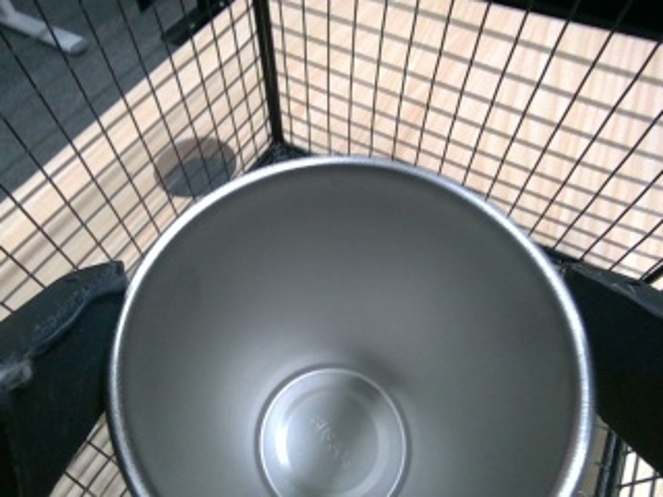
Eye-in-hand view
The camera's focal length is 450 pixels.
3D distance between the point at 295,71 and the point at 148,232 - 16.1 cm
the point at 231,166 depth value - 26.3 cm
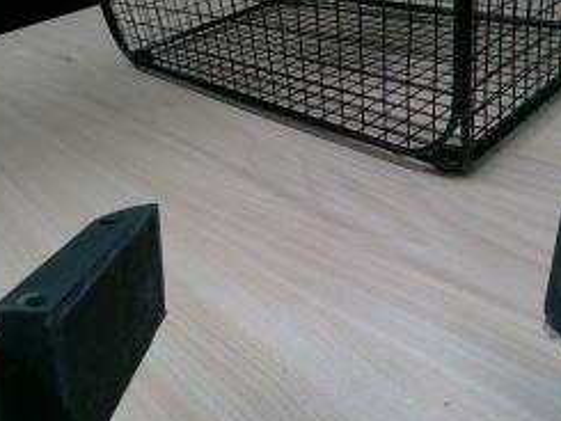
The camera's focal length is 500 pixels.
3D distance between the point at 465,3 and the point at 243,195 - 12.7 cm
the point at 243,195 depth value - 24.0 cm
